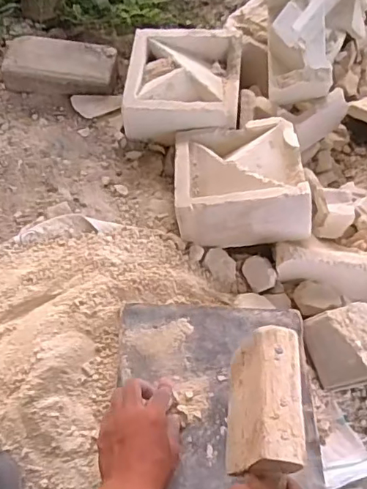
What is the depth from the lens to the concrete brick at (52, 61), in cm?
98.3
